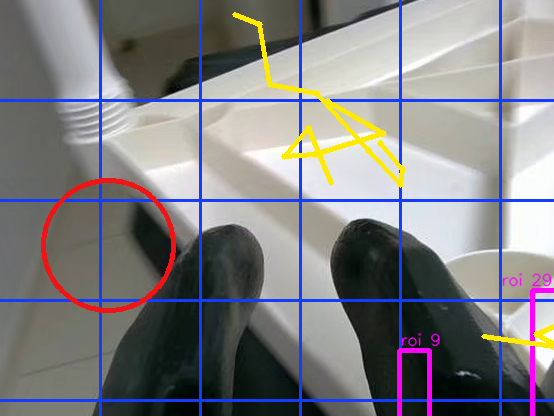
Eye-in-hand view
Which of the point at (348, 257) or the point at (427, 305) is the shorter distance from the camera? point at (427, 305)
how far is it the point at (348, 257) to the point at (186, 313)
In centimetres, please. 3.9
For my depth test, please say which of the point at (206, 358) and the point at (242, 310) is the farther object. point at (242, 310)
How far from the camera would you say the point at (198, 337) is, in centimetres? 6.3
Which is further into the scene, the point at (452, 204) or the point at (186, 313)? point at (452, 204)
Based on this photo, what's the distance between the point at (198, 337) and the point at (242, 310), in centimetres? 2.3
